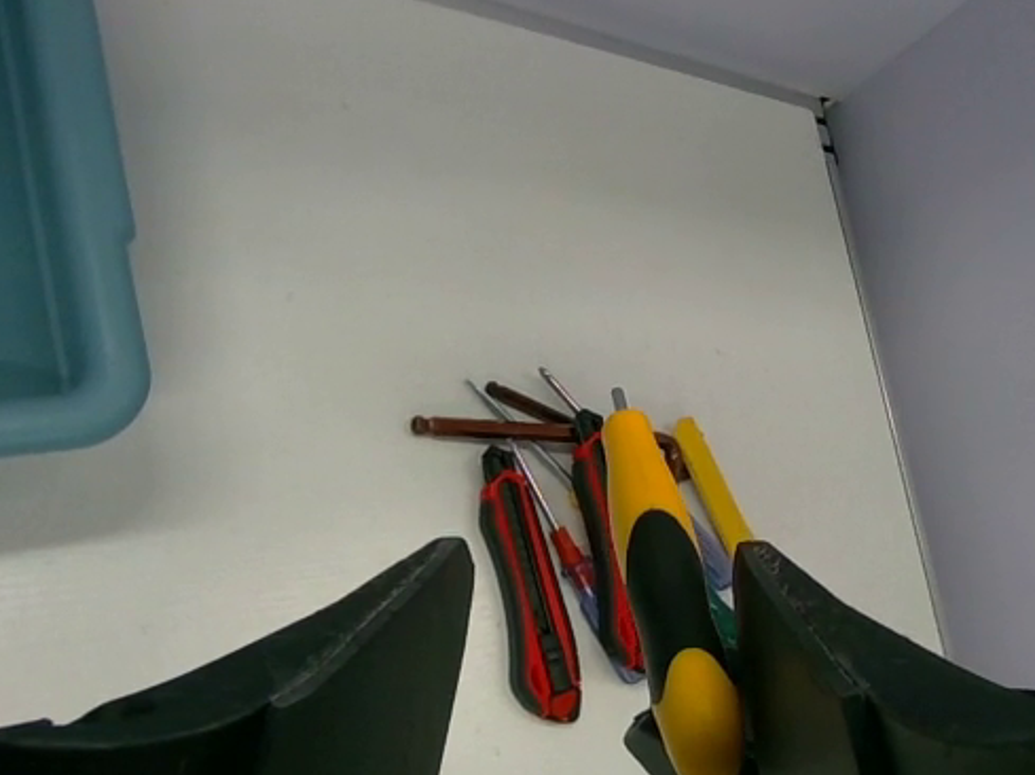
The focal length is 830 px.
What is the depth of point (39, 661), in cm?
34.5
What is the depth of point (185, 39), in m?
0.445
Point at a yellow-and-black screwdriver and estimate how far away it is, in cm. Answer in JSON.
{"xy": [697, 708], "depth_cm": 12.3}
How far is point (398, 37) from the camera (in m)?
0.524
